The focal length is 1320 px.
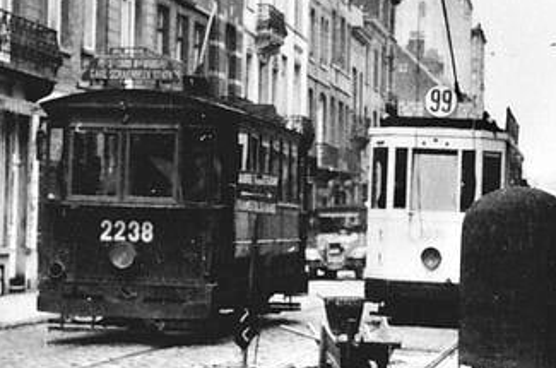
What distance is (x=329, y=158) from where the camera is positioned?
61421 millimetres

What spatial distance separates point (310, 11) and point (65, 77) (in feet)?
101

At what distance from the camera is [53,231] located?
17.2 meters

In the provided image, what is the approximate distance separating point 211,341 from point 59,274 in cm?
254

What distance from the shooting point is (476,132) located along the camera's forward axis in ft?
71.0

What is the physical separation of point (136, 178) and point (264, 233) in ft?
10.8

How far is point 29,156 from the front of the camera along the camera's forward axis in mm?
29139

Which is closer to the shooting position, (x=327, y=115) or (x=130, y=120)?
(x=130, y=120)

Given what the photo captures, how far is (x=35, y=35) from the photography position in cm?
2796

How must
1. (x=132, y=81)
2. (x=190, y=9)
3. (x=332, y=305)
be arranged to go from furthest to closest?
(x=190, y=9), (x=132, y=81), (x=332, y=305)

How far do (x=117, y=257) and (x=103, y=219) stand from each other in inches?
20.7

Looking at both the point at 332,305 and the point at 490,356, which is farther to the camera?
the point at 490,356

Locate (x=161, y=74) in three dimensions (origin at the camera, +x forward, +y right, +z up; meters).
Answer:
(21.90, -1.93, 1.81)

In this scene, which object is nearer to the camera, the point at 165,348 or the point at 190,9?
the point at 165,348

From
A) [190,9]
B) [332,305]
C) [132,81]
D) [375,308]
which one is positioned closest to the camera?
[332,305]

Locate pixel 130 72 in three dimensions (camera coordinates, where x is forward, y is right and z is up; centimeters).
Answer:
(2048, -228, 172)

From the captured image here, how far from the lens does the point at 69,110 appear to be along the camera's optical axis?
17.4 metres

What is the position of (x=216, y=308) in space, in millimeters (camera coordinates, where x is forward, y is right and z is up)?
(17117, -803, -1627)

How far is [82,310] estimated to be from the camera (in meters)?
17.0

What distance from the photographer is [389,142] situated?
863 inches

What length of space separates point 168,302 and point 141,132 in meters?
2.23

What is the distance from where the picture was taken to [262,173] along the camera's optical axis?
1964cm

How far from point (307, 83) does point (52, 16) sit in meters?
29.7
